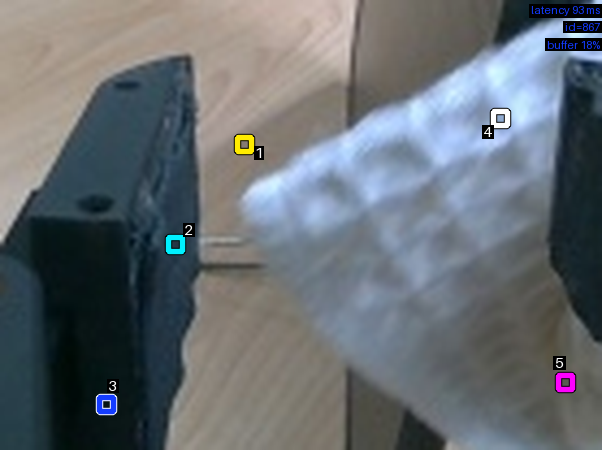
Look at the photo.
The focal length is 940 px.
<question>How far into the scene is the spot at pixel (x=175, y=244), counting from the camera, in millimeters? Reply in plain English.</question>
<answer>It's 93 mm away.</answer>
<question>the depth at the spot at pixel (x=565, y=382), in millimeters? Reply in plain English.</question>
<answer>About 140 mm from the camera.</answer>
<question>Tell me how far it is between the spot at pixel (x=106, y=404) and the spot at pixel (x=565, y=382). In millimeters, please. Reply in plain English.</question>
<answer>It comes to 81 mm.</answer>
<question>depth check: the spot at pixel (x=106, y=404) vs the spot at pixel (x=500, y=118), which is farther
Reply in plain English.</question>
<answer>The spot at pixel (x=500, y=118) is the farther one.</answer>
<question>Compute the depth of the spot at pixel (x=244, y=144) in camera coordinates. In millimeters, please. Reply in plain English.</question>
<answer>451 mm, roughly.</answer>
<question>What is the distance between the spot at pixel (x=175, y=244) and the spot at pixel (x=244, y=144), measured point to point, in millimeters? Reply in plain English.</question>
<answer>About 360 mm, straight-line.</answer>
